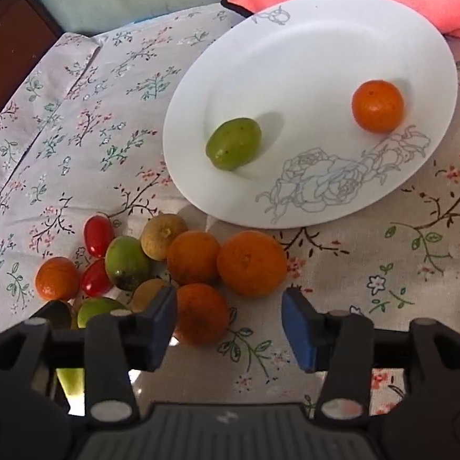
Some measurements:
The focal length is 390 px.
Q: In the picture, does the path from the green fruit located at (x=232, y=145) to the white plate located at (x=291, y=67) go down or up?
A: Up.
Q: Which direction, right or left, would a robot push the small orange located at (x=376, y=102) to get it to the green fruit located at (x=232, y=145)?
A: Left.
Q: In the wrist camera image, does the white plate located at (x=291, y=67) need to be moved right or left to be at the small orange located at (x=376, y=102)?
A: Right.
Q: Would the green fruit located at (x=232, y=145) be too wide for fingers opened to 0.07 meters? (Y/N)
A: N.
